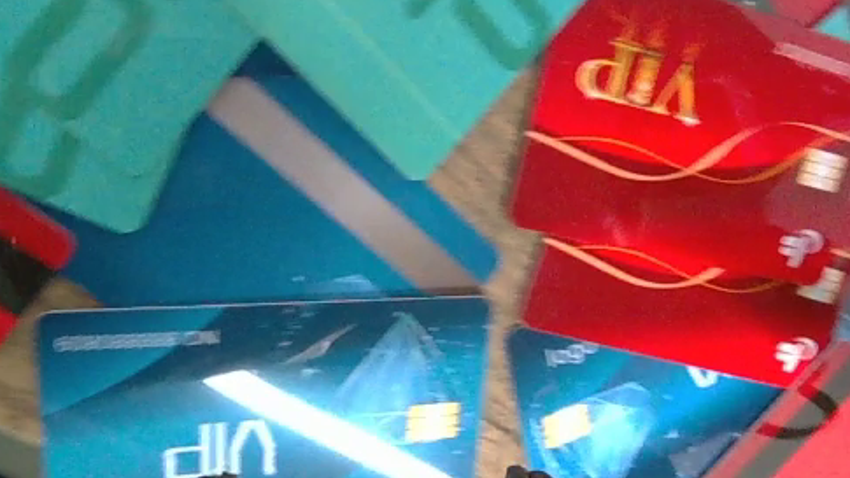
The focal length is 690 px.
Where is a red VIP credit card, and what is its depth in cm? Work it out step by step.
Pixel: (691, 109)
Opposite edges: (653, 258), (740, 7)
Apparent span = sqrt((740 - 653)**2 + (258 - 7)**2) = 266 px
Physical span ~ 5.5 cm
Distance from the camera = focal length * physical span / apparent span = 690 * 5.5 / 266 = 14.3 cm
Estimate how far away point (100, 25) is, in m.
0.109
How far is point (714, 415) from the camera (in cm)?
16.6
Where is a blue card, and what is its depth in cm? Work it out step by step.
Pixel: (337, 405)
Opposite edges: (44, 445), (478, 424)
Apparent span = sqrt((478 - 44)**2 + (445 - 424)**2) = 435 px
Physical span ~ 8.5 cm
Distance from the camera = focal length * physical span / apparent span = 690 * 8.5 / 435 = 13.5 cm
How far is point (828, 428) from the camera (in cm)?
17.7
